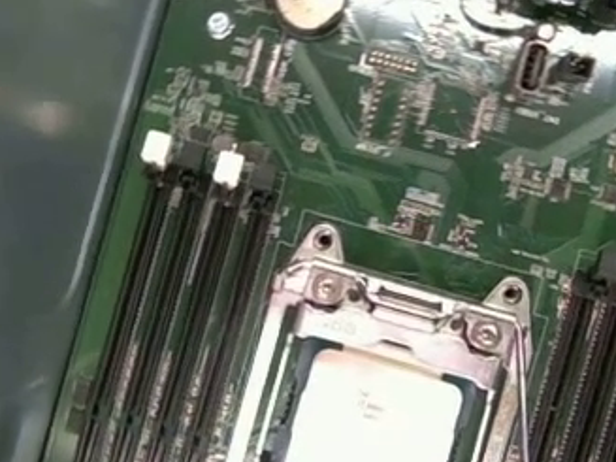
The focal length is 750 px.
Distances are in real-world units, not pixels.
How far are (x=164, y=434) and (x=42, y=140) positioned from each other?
9.5 cm

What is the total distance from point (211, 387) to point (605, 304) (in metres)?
0.114

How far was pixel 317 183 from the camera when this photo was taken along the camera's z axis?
216mm

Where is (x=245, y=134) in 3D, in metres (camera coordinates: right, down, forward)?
(-0.018, -0.028, 0.218)

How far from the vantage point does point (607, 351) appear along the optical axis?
20.7 centimetres

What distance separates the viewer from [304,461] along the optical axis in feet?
0.686

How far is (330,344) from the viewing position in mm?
211

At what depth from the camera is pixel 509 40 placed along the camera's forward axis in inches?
8.34

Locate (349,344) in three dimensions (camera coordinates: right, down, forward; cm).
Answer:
(1.2, 3.1, 20.9)

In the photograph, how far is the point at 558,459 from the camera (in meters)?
0.211

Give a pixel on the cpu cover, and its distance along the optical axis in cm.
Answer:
[394, 310], 21.0 cm

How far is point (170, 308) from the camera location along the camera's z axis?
21.5cm

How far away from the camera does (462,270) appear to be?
0.700ft

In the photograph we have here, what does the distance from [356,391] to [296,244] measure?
4.5 cm

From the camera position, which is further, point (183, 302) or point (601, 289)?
point (183, 302)

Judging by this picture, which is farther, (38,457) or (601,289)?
(38,457)

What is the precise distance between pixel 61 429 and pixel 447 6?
16.7cm
